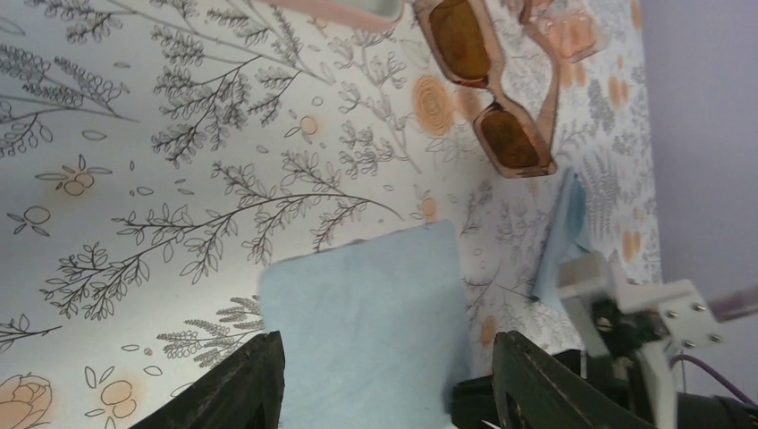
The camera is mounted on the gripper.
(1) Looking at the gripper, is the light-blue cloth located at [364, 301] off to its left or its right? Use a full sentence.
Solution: Measured against the claw, the light-blue cloth located at [364, 301] lies left.
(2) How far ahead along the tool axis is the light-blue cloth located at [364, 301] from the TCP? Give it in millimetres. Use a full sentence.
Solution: Ignoring sideways offset, the light-blue cloth located at [364, 301] is ahead of the fingertips along the approach axis by 95 mm.
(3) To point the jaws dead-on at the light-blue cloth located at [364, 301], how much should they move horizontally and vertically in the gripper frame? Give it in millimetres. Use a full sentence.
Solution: To line the gripper up with the light-blue cloth located at [364, 301] in its own frame, it should move 12 mm to the left and 58 mm down.
